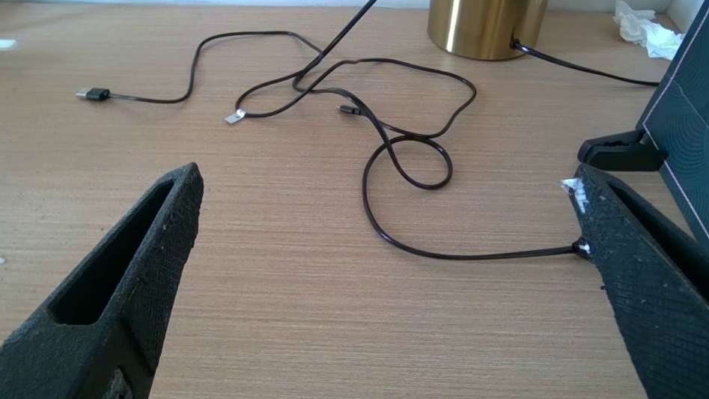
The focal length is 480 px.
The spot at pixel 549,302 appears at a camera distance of 321 millimeters.
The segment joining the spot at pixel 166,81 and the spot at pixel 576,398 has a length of 442 millimeters.
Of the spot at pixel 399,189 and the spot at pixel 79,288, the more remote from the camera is the spot at pixel 399,189.
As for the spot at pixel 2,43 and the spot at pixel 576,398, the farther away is the spot at pixel 2,43.
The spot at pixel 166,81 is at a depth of 483 millimeters.
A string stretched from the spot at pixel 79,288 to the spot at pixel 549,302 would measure 302 millimeters.
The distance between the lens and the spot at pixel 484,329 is 307 millimeters.
